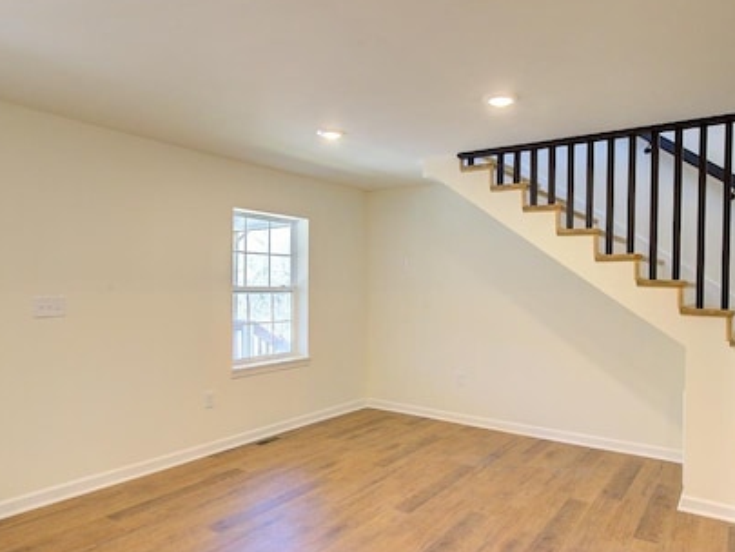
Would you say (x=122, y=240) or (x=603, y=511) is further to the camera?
(x=122, y=240)

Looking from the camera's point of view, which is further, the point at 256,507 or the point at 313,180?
the point at 313,180

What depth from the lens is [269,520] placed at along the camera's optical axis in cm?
291

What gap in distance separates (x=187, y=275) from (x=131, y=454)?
127cm

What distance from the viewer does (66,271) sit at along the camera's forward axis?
3.29 m

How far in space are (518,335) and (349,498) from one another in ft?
6.87

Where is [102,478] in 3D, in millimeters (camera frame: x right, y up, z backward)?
(-1661, -1279, -3414)

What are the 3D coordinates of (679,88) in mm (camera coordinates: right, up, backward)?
(1542, 925, -2457)

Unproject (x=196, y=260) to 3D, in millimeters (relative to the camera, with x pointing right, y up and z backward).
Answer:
(-1262, 116, -3984)

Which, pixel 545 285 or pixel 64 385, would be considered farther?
pixel 545 285

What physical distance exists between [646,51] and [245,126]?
2282 millimetres

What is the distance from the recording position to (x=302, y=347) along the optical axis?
4.92 metres

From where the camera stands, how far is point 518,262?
14.6 feet

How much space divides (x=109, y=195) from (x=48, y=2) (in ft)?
5.74

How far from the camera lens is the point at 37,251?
3.17 m

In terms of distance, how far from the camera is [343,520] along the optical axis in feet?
9.49

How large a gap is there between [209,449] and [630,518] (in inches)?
115

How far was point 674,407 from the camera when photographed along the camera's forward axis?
372cm

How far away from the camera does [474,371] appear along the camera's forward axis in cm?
473

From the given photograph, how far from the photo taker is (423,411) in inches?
200

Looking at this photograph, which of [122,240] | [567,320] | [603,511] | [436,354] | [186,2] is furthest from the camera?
[436,354]

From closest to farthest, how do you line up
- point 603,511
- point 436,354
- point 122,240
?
point 603,511, point 122,240, point 436,354

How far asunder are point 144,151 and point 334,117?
4.82 ft
